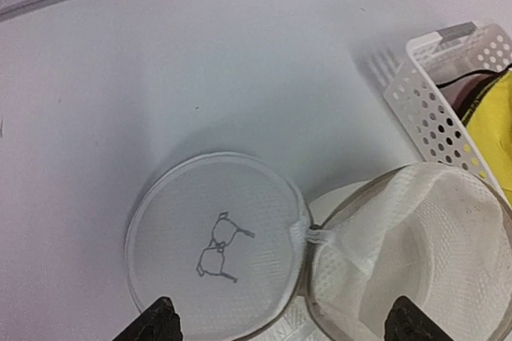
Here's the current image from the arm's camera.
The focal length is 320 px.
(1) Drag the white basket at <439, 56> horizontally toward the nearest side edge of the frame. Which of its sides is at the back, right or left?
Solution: left
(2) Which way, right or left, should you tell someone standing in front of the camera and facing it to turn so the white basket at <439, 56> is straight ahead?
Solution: left
